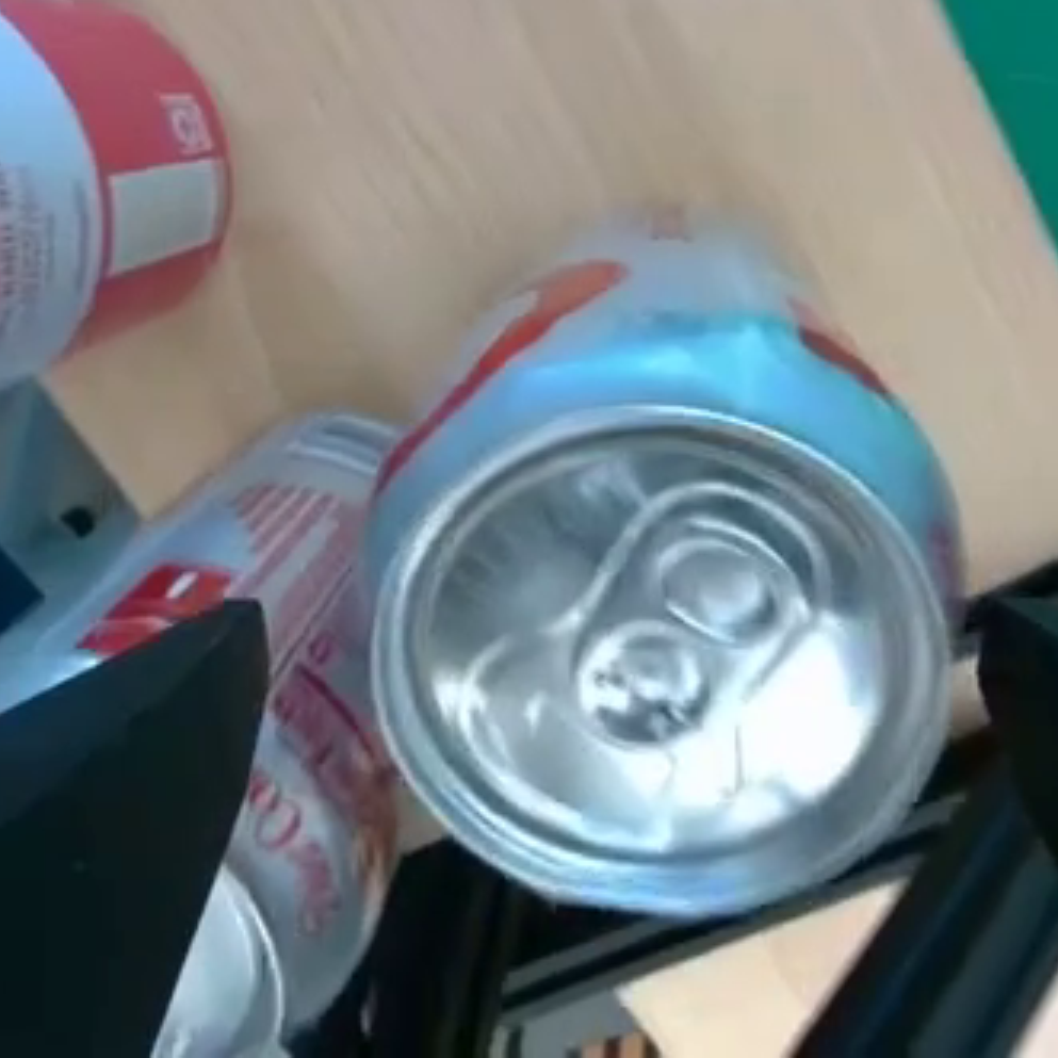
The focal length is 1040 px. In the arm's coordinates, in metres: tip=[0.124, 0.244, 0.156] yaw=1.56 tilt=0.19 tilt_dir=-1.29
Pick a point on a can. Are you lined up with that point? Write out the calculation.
Can: pixel (660, 650)
Going straight down, the gripper lands at: (654, 662)
Gap right in the image ≈ 0.001 m
Gap up in the image ≈ 0.006 m
Image right, in the arm's axes = (cos(yaw), sin(yaw)) = (cos(1.56), sin(1.56)) = (0.011, 1.000)
Image up, in the arm's axes = (-sin(yaw), cos(yaw)) = (-1.000, 0.011)
Move = gap right * image right + gap up * image up = 0.001 * (0.011, 1.000) + 0.006 * (-1.000, 0.011) = (-0.006, 0.001) m
Target = tip + move = (0.124, 0.244) + (-0.006, 0.001) = (0.118, 0.245) m
Distance to move = sqrt((-0.006)^2 + 0.001^2) = 0.006 m
Lined up (within 0.02 m)? 0.006 < 0.02, so yes
